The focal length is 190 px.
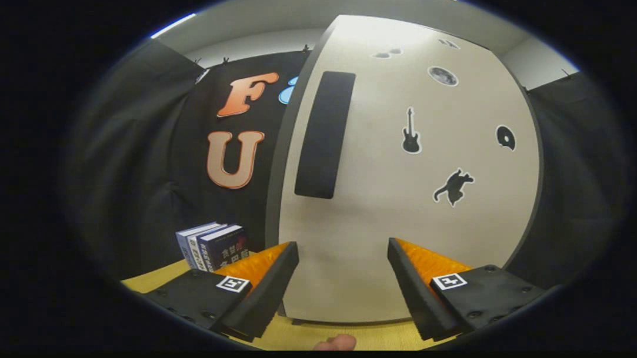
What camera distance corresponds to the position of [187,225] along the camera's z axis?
875 mm

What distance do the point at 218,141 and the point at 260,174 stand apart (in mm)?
308

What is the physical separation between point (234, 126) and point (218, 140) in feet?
0.37

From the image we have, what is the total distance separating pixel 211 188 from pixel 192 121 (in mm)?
481

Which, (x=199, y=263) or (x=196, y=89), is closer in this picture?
(x=199, y=263)

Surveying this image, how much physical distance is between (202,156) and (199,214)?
33.5cm

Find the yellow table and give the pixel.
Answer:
(156, 277)

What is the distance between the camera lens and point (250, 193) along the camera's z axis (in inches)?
30.62

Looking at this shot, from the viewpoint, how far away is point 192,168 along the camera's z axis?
34.05 inches

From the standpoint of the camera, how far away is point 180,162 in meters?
0.89

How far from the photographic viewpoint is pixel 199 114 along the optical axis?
0.88m

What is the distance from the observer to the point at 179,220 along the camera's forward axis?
891mm

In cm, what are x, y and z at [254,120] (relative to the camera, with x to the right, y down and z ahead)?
(-29.0, -29.4, 79.6)

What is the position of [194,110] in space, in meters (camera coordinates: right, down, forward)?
(-0.747, -0.454, 0.895)

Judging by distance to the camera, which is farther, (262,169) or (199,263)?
(262,169)

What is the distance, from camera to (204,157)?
2.775 feet

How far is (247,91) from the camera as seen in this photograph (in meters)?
0.82

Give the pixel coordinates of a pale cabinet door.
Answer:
(409, 206)
